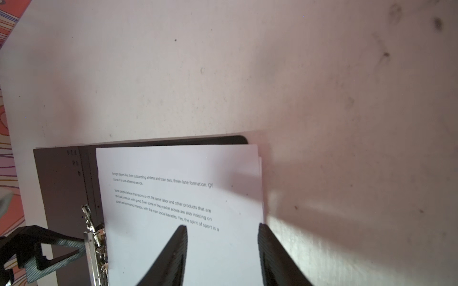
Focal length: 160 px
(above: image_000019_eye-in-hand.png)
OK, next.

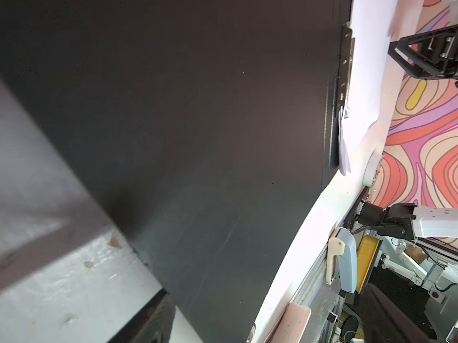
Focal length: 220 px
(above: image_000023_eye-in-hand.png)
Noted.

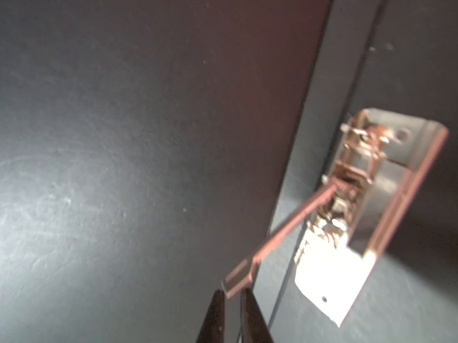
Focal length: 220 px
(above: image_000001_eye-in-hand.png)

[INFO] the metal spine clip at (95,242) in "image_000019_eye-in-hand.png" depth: 21 centimeters.
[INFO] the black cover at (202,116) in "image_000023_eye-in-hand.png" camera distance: 11 centimeters.
